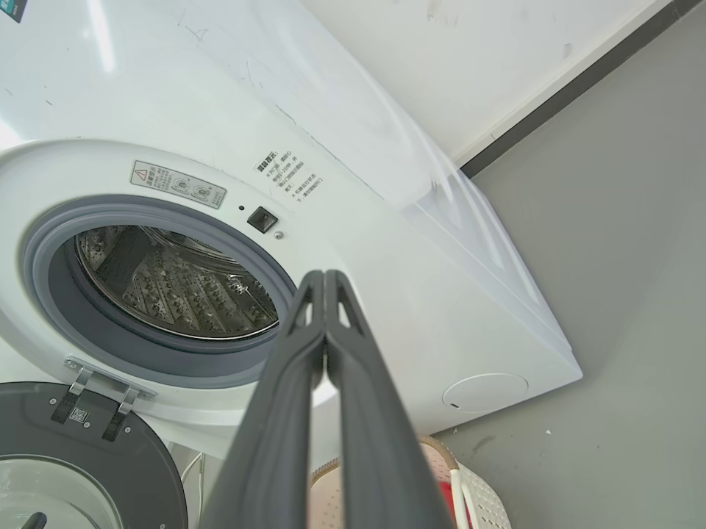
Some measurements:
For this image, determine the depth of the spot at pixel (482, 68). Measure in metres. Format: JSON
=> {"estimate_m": 0.797}
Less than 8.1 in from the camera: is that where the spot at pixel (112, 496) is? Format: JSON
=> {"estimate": false}
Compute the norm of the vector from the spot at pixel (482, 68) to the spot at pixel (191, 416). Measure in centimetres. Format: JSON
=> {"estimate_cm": 90.5}
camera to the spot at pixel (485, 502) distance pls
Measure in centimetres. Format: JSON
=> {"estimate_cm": 44.3}
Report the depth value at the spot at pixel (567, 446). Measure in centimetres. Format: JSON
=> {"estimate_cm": 49.7}
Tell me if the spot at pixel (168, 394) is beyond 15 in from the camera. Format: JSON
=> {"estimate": true}
